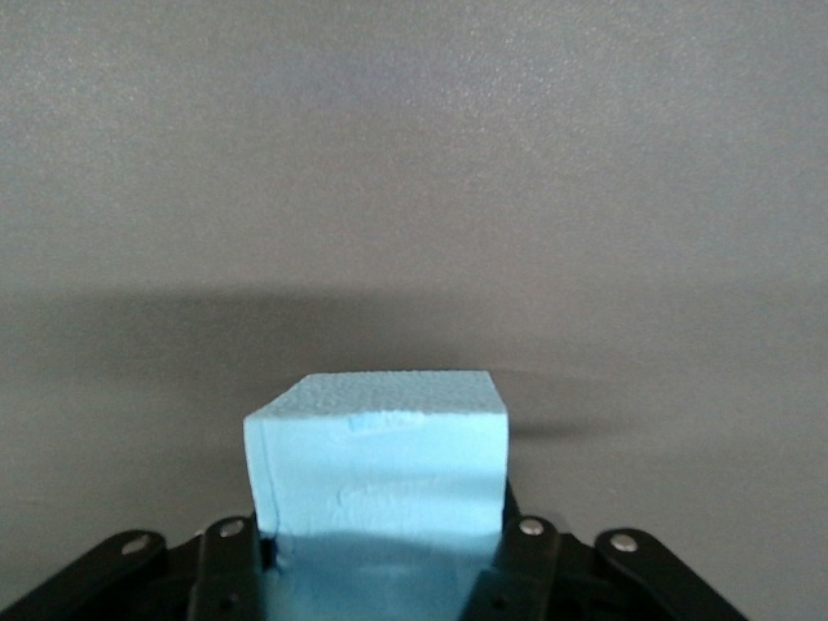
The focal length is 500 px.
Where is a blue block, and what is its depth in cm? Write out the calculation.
Position in the image: (378, 468)
Opposite edges: (254, 496), (502, 496)
Apparent size = 502 − 254 = 248 px
Actual size ≈ 5.5 cm
Distance from the camera = focal length × actual size ÷ apparent size = 500 × 5.5 ÷ 248 = 11.1 cm
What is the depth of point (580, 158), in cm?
15.8
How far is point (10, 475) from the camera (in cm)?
17.5
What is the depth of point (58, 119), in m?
0.15
